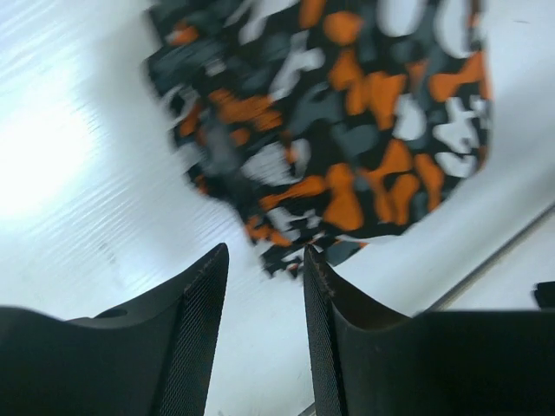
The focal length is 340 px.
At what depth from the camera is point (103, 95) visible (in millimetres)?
209

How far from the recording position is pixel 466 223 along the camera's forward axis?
38.3 cm

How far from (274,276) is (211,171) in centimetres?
11.8

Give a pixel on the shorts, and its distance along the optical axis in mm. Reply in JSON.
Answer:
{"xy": [347, 130], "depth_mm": 226}

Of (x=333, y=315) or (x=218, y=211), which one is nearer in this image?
(x=333, y=315)

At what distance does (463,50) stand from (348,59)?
14.7 centimetres

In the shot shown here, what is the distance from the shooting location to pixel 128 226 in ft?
0.794

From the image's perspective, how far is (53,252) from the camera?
0.750 ft

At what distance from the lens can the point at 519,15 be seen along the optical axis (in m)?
0.308

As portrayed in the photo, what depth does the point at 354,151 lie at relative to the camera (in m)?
0.235

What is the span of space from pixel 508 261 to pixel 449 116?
0.248 meters

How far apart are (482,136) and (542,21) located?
0.414 feet

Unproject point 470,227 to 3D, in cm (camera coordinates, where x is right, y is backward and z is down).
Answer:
(22.7, -38.9, 2.2)

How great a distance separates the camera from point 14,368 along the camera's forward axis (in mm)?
33

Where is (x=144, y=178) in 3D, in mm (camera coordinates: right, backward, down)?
(-95, -235, -22)

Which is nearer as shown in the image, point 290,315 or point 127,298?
point 127,298

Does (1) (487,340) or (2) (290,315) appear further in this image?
(2) (290,315)

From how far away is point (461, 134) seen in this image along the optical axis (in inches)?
11.91
